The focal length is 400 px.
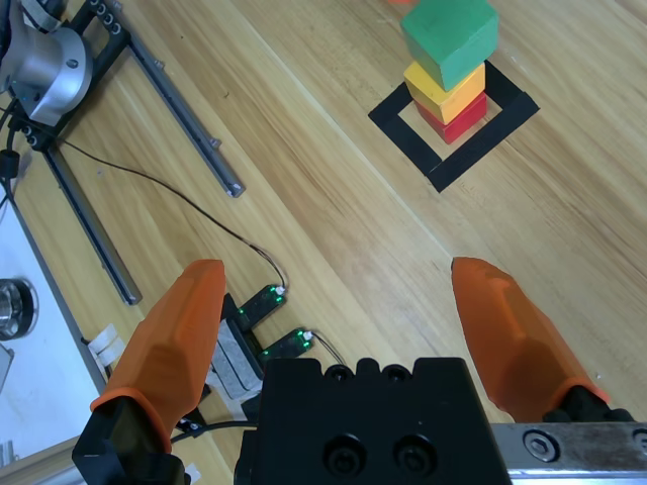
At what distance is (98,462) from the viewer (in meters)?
0.074

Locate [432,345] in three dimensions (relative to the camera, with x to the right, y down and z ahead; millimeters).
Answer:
(94, 82, 343)

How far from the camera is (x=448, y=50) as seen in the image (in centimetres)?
22.8

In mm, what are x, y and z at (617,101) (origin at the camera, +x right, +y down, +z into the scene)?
(223, -113, 297)

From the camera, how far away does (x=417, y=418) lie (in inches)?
2.76

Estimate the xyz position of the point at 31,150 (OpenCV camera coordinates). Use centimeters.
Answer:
(-41.9, -14.5, 56.2)

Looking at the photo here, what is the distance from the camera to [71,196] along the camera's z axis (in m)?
0.503

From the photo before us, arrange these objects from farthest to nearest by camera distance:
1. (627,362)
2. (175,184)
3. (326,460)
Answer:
1. (175,184)
2. (627,362)
3. (326,460)

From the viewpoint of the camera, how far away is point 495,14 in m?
0.220

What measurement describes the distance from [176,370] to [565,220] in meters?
0.312

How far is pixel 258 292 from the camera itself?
39.7 centimetres

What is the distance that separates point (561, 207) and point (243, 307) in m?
0.300

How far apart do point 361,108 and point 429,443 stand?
353 mm

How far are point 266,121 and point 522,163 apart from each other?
249 millimetres

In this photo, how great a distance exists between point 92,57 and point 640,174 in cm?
58.7

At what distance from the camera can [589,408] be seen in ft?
0.282

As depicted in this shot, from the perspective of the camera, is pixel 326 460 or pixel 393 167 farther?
pixel 393 167

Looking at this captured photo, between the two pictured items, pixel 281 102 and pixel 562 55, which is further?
pixel 281 102

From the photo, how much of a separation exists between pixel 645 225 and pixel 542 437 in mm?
294

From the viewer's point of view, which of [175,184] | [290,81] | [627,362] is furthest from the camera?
[175,184]

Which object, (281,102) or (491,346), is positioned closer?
(491,346)

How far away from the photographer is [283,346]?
0.384 meters

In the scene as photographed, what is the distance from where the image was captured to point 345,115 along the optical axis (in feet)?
1.253
